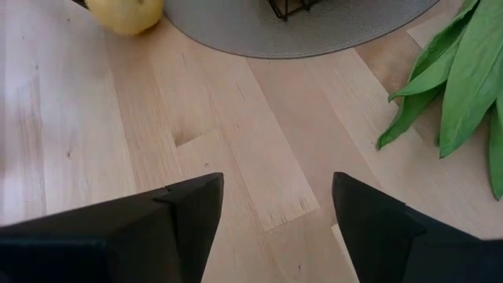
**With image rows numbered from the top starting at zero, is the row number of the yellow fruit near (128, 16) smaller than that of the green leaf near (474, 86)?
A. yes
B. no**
A. yes

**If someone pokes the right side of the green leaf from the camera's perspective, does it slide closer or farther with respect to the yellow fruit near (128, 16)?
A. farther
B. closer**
B. closer

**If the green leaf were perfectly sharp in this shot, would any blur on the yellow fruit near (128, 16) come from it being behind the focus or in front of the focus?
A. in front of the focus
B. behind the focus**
B. behind the focus

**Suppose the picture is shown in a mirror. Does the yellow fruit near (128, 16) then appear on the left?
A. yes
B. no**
B. no

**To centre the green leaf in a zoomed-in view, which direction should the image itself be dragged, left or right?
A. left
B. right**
A. left

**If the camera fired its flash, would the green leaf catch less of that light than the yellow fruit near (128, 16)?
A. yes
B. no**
B. no

